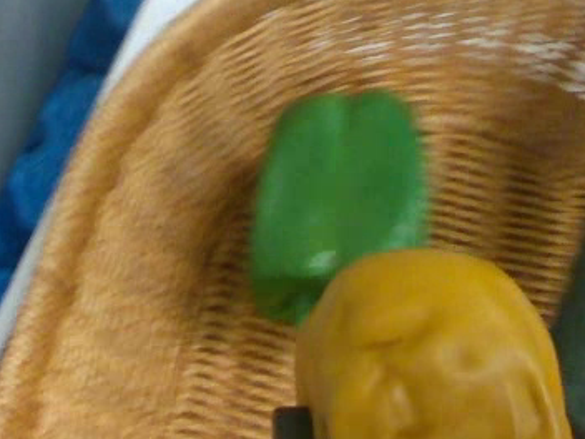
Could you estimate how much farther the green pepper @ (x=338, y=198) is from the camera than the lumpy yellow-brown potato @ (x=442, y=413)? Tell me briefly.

About 196 mm.

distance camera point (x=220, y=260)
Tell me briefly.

Close to 405 mm.

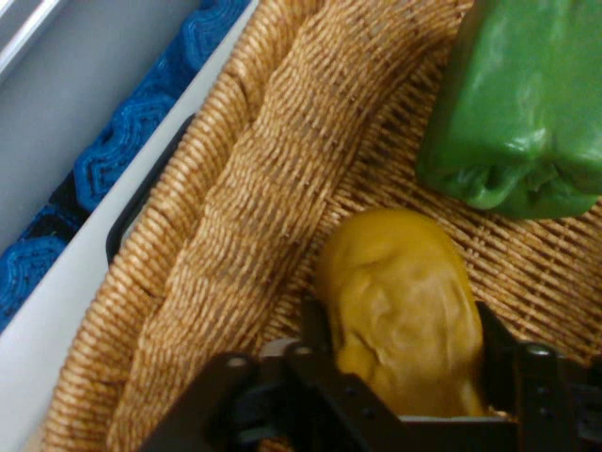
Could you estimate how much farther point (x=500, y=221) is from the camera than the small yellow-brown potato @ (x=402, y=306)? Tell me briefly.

About 82 mm.

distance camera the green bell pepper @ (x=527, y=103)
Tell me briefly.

Close to 181 mm.

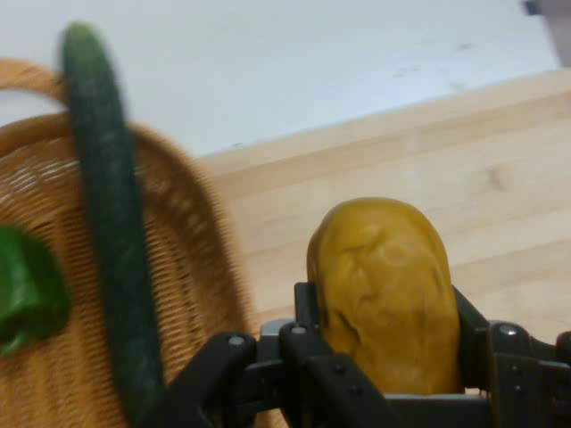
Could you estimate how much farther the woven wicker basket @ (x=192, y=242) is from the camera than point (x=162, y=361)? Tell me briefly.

About 56 mm.

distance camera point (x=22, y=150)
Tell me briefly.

Close to 421 mm.

